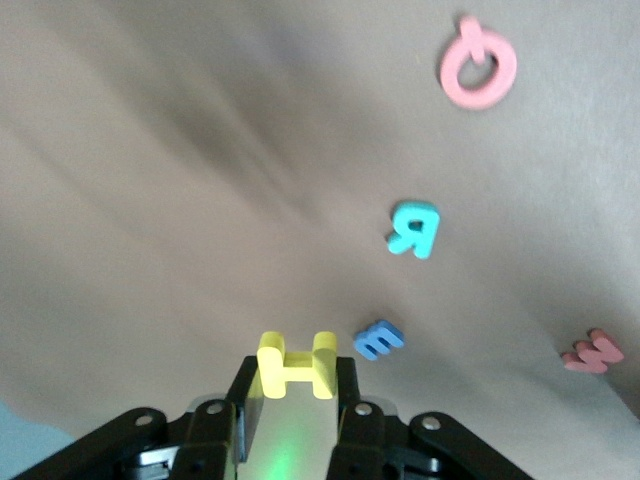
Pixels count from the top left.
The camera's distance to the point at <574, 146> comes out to 19.4 centimeters.
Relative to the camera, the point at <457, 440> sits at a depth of 10.2 centimeters.
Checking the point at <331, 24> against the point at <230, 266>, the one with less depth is the point at <331, 24>.
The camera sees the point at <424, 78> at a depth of 19.1 centimeters.
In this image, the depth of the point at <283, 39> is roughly 19.4 centimeters.
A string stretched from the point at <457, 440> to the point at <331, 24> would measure 18.2 centimeters.
